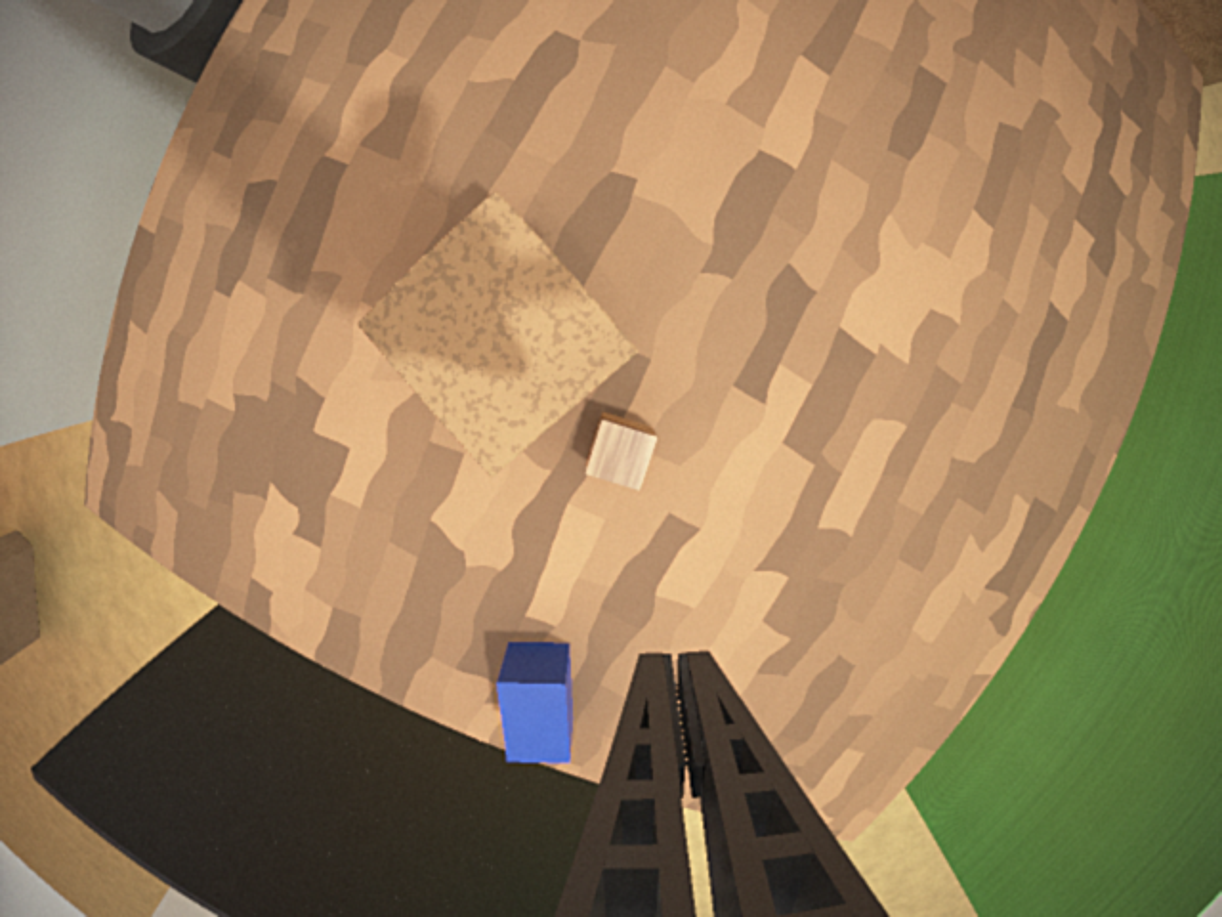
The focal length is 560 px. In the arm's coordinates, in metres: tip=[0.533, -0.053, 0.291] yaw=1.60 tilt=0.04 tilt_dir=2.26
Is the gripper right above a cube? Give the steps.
Cube: at (621, 451)
Where the gripper would land: (627, 442)
Gap right in the image ≈ -0.004 m
Gap up in the image ≈ -0.005 m
Image right, in the arm's axes = (cos(yaw), sin(yaw)) = (cos(1.60), sin(1.60)) = (-0.029, 1.000)
Image up, in the arm's axes = (-sin(yaw), cos(yaw)) = (-1.000, -0.029)
Move = gap right × image right + gap up × image up = -0.004 × (-0.029, 1.000) + (-0.005) × (-1.000, -0.029) = (0.005, -0.004) m
New position = tip + move = (0.533, -0.053) + (0.005, -0.004) = (0.538, -0.057) m
Length of the move = √(0.005² + (-0.004)²) = 0.006 m
Lined up (within 0.02 m)? 0.006 < 0.02, so yes
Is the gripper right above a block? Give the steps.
Block: at (537, 702)
Where the gripper would land: (627, 442)
Gap right in the image ≈ -0.054 m
Gap up in the image ≈ -0.143 m
Image right, in the arm's axes = (cos(yaw), sin(yaw)) = (cos(1.60), sin(1.60)) = (-0.029, 1.000)
Image up, in the arm's axes = (-sin(yaw), cos(yaw)) = (-1.000, -0.029)
Move = gap right × image right + gap up × image up = -0.054 × (-0.029, 1.000) + (-0.143) × (-1.000, -0.029) = (0.145, -0.050) m
New position = tip + move = (0.533, -0.053) + (0.145, -0.050) = (0.678, -0.103) m
Length of the move = √(0.145² + (-0.050)²) = 0.153 m
Lined up (within 0.02 m)? 0.153 ≥ 0.02, so no
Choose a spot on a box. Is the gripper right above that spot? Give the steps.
Box: at (495, 335)
Where the gripper would land: (627, 442)
Gap right in the image ≈ -0.053 m
Gap up in the image ≈ 0.056 m
Image right, in the arm's axes = (cos(yaw), sin(yaw)) = (cos(1.60), sin(1.60)) = (-0.029, 1.000)
Image up, in the arm's axes = (-sin(yaw), cos(yaw)) = (-1.000, -0.029)
Move = gap right × image right + gap up × image up = -0.053 × (-0.029, 1.000) + 0.056 × (-1.000, -0.029) = (-0.054, -0.055) m
New position = tip + move = (0.533, -0.053) + (-0.054, -0.055) = (0.479, -0.108) m
Length of the move = √((-0.054)² + (-0.055)²) = 0.077 m
Lined up (within 0.02 m)? 0.077 ≥ 0.02, so no
